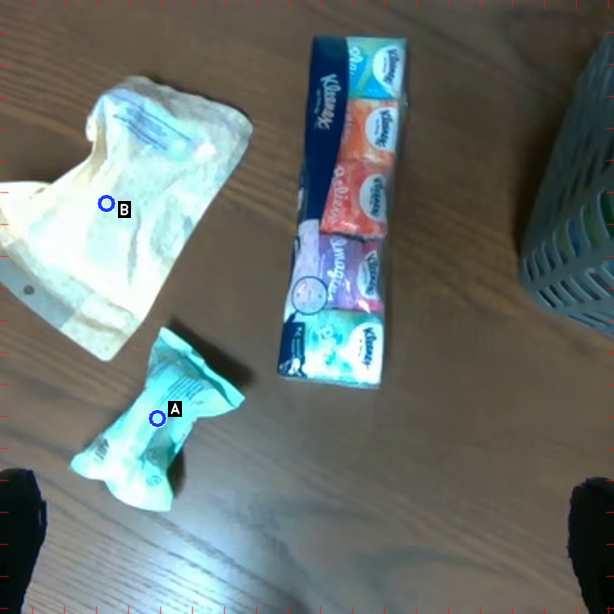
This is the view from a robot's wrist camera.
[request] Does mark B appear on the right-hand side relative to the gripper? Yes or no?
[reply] No.
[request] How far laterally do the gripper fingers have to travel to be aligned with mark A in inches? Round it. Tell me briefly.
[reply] Roughly 4 inches to the left.
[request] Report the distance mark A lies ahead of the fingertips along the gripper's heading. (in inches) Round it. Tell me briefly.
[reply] 10 inches forward.
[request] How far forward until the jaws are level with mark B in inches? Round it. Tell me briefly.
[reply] Something like 14 inches.
